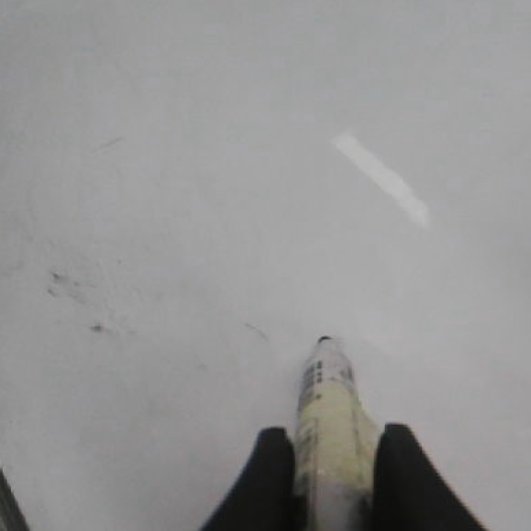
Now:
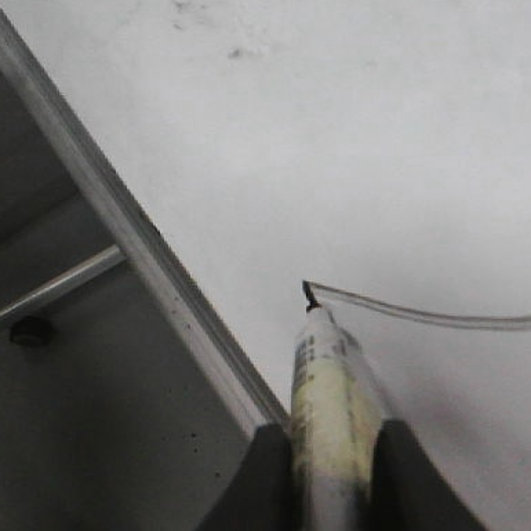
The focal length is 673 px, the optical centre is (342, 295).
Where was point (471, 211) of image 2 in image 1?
hidden
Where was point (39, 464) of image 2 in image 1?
out of view
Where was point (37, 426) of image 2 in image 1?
out of view
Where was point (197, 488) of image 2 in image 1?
out of view
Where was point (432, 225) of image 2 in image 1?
hidden
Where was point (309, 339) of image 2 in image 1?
out of view
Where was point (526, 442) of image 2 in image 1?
out of view
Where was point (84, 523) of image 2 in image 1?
out of view
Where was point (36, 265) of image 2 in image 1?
out of view
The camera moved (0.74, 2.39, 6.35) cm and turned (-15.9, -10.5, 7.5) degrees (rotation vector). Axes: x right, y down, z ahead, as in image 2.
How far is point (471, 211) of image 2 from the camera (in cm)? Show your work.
Match in image 1: hidden, so can't triangulate
Depth ≈ 15.0 cm
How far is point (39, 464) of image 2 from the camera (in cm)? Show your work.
Match in image 1: out of view, so can't triangulate
Depth ≈ 106.8 cm
